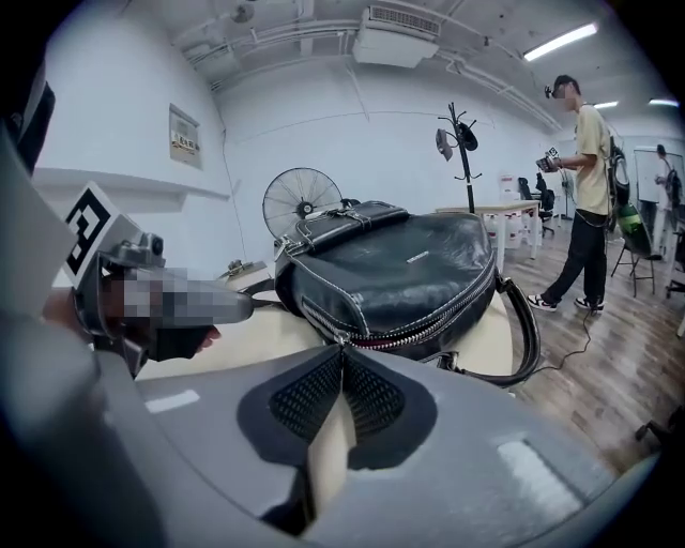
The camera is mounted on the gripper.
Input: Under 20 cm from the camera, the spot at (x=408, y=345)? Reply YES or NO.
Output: YES.
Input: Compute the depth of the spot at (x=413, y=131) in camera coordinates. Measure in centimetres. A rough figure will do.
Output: Around 164 cm.
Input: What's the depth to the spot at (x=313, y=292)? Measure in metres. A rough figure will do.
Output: Around 0.15 m.
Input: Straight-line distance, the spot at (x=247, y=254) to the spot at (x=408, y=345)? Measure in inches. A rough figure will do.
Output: Around 80 in.
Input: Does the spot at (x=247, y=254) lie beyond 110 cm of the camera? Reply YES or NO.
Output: YES.
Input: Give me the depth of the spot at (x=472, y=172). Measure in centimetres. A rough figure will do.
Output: Around 185 cm.
